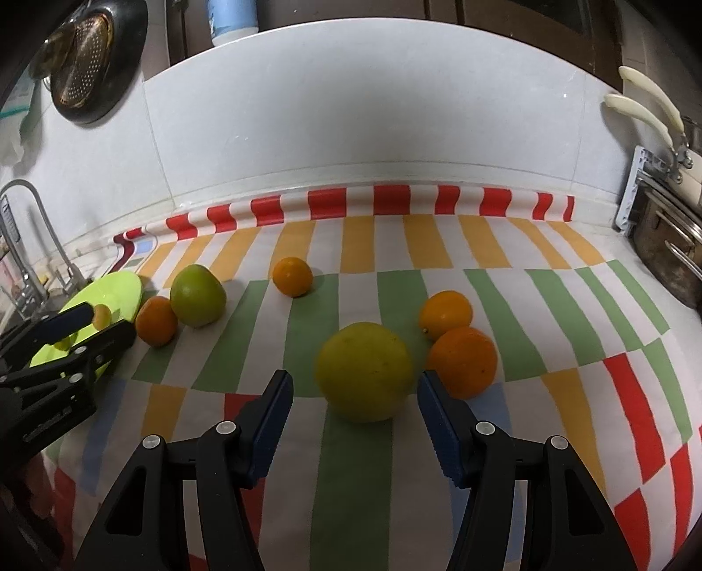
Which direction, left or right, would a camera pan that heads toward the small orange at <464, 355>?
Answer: Right
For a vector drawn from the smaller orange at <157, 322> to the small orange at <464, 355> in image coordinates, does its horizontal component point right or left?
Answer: Right
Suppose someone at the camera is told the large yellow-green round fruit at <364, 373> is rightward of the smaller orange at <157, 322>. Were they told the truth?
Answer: Yes
